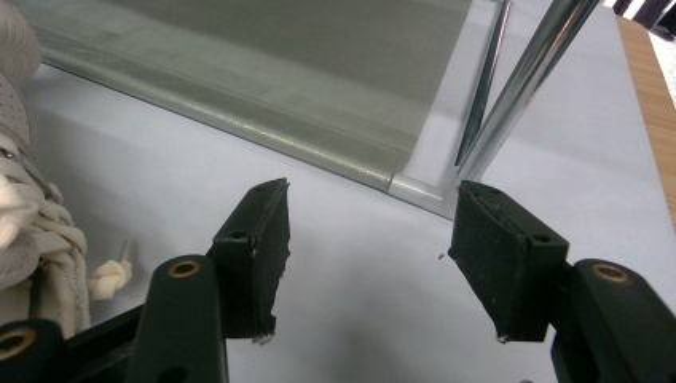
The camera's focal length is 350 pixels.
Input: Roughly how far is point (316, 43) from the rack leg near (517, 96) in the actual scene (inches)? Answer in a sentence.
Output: The distance of point (316, 43) from the rack leg near (517, 96) is about 6.6 in.
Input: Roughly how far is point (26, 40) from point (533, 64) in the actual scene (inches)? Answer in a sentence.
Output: The distance of point (26, 40) from point (533, 64) is about 9.1 in.
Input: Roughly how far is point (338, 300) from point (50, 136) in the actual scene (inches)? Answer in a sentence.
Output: The distance of point (338, 300) from point (50, 136) is about 6.7 in.
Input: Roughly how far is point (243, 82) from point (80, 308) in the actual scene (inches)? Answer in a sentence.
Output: The distance of point (243, 82) from point (80, 308) is about 5.9 in.
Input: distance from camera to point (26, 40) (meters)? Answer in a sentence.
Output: The depth of point (26, 40) is 0.175 m.
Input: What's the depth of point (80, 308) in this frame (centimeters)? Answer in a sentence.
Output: Along the camera's viewing axis, point (80, 308) is 10.6 cm out.
